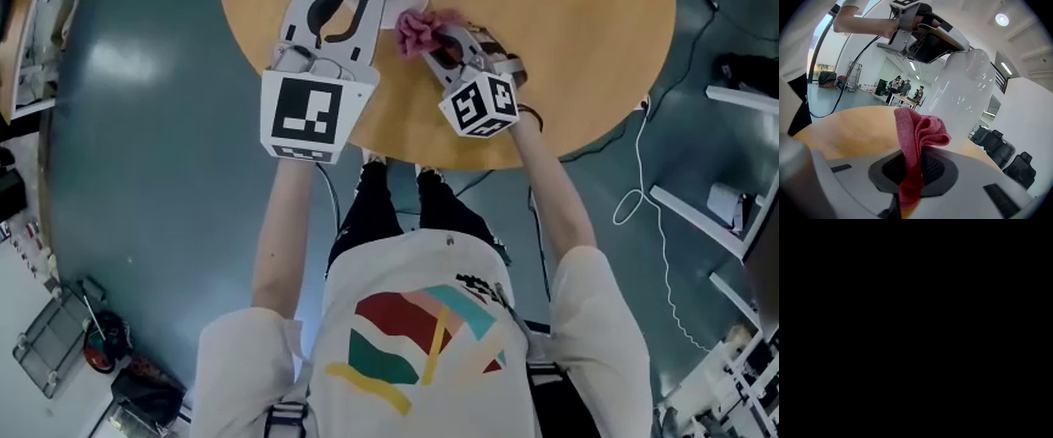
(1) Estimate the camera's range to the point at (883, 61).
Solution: ~3.53m
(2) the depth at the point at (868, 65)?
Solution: ~2.78m
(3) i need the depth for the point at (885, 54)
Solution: ~3.36m
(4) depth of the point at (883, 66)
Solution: ~3.74m
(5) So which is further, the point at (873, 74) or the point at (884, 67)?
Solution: the point at (884, 67)
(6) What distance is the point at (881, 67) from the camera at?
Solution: ~3.71m
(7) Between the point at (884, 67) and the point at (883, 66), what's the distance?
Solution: ~0.20m
